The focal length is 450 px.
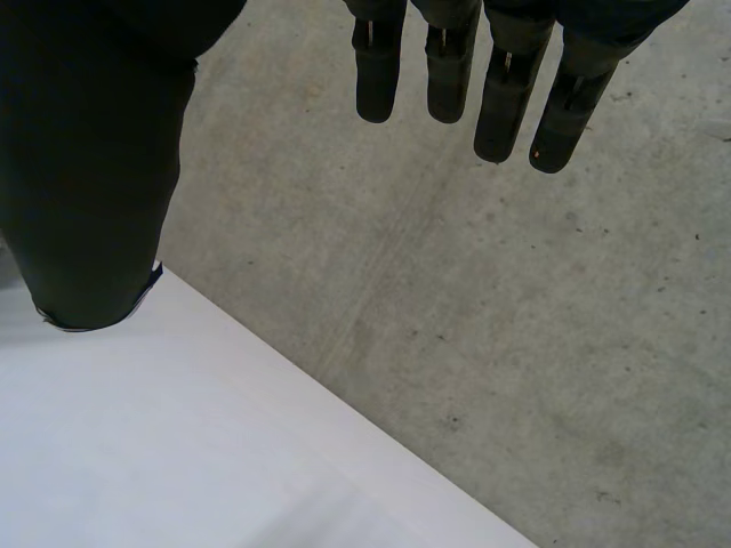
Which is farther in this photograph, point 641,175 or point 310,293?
point 310,293

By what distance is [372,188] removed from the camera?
0.70 m

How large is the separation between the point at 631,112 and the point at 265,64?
584mm

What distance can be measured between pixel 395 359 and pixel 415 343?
0.129 feet

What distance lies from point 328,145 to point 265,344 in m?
0.35

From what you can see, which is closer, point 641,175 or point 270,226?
point 641,175

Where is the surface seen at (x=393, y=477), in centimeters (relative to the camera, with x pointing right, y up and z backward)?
(4.0, -26.1, -56.4)

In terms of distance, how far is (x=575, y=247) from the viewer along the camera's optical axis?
59.4 centimetres

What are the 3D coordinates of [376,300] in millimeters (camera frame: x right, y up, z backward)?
(23, -47, -693)

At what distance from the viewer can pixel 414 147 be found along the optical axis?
684mm

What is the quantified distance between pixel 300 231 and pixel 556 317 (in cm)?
41.1

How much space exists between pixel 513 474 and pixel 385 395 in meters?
0.20

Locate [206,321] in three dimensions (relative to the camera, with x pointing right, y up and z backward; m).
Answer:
(-0.248, -0.082, -0.718)

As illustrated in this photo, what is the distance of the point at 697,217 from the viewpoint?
545mm

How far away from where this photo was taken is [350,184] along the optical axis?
720 mm

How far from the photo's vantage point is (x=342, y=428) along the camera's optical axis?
2.014 feet

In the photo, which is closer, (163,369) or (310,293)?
(163,369)

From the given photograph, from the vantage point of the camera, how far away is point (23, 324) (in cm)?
47.3

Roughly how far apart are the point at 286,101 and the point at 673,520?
0.81 m

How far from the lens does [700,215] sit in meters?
0.54

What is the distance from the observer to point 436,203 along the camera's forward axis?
26.24 inches
